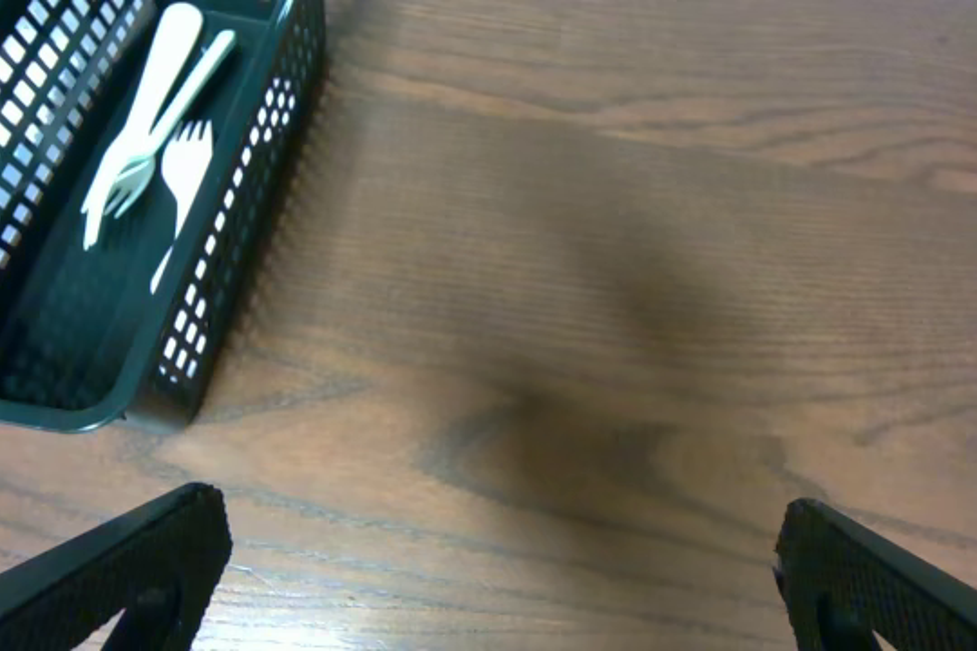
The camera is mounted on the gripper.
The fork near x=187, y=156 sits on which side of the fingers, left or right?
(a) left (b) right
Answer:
a
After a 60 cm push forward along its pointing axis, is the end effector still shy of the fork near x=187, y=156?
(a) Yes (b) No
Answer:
b
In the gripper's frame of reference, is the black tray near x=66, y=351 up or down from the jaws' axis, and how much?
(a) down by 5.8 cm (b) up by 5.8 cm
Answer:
a
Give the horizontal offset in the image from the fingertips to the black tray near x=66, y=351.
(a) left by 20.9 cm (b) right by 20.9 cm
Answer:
a
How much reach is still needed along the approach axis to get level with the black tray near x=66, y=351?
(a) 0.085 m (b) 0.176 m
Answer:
b
